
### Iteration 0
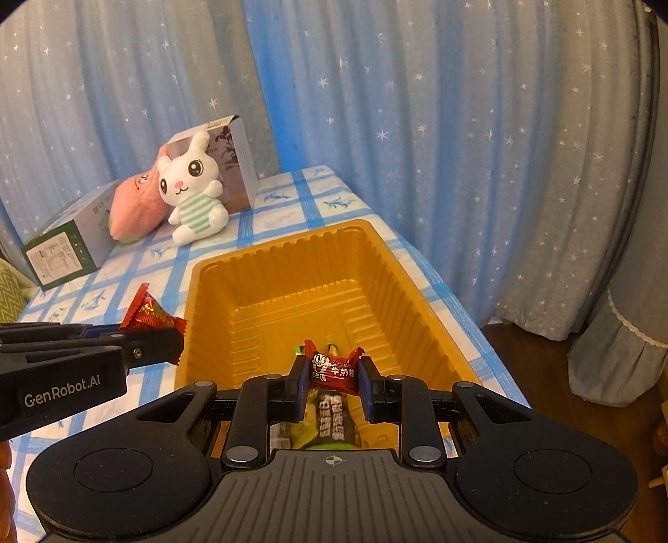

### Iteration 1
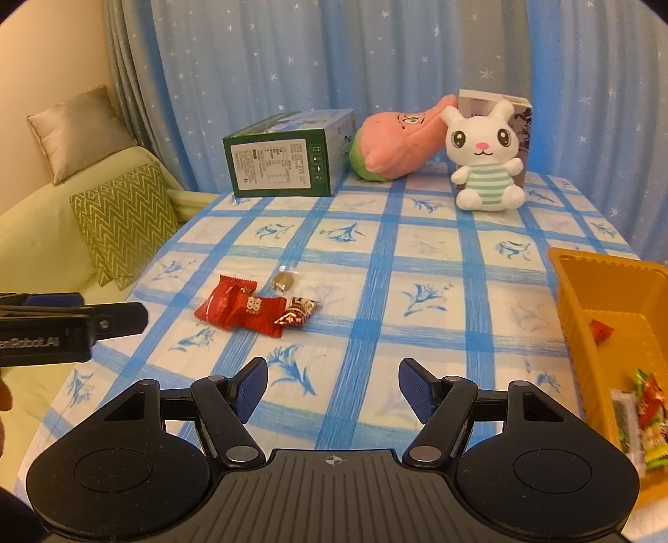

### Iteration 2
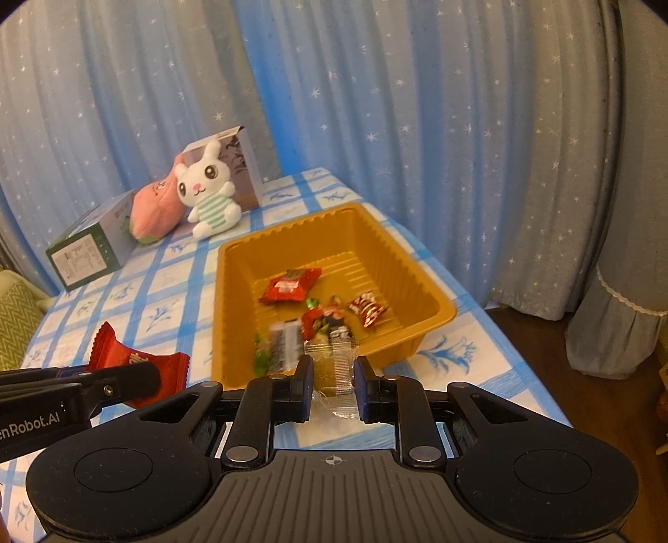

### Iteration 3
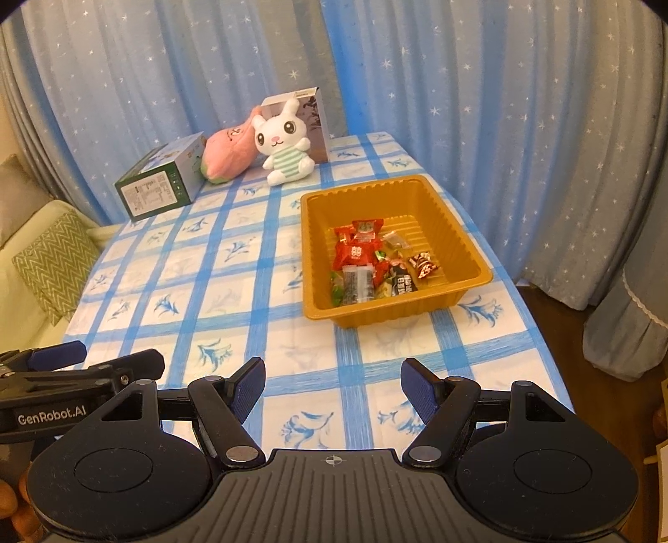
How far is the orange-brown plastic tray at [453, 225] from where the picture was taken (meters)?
0.396
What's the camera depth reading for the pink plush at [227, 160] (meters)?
0.709
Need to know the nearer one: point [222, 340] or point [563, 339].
point [222, 340]
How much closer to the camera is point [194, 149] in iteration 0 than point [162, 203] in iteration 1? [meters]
0.609
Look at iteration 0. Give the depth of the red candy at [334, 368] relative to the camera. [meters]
0.137
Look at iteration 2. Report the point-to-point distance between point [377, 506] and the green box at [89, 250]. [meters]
0.787
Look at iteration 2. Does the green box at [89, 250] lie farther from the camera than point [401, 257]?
yep
